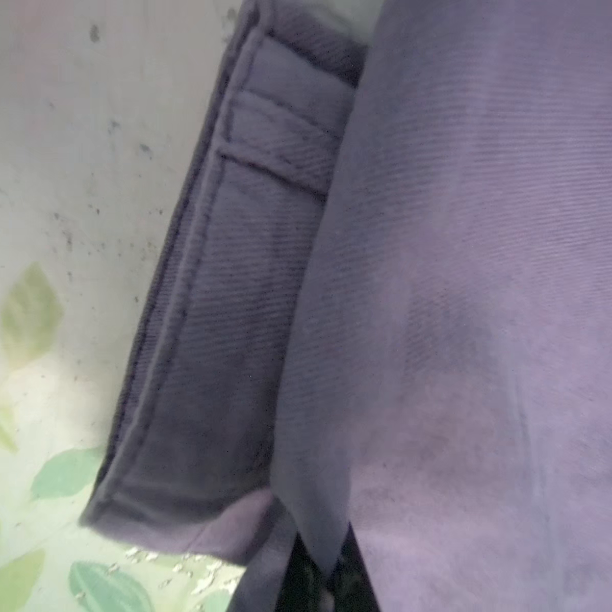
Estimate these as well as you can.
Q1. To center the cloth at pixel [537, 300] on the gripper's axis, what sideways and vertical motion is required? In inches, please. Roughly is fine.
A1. 3 in to the right, 2 in up

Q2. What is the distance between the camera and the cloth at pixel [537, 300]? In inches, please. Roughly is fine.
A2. roughly 5 in

